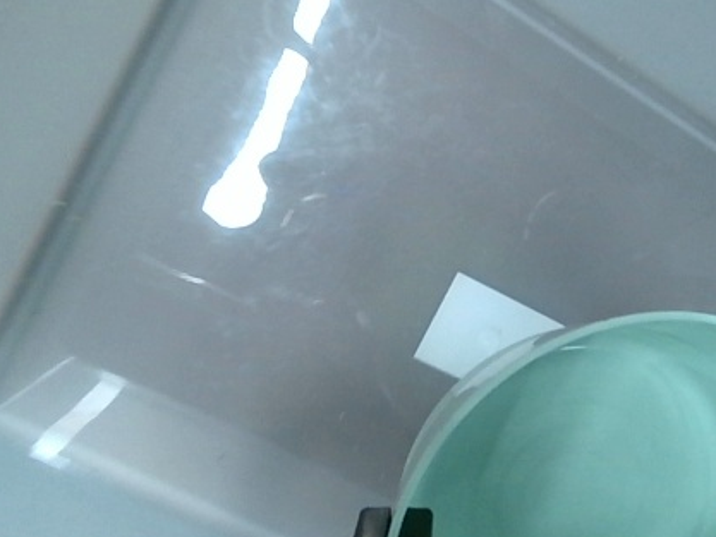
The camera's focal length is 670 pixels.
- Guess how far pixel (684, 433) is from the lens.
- 19.1cm.
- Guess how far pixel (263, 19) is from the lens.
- 22.4cm.
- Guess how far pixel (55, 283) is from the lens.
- 23.6cm.
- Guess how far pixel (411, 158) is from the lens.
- 23.0cm.
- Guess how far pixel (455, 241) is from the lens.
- 23.4cm.
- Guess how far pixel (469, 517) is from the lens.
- 19.4cm.
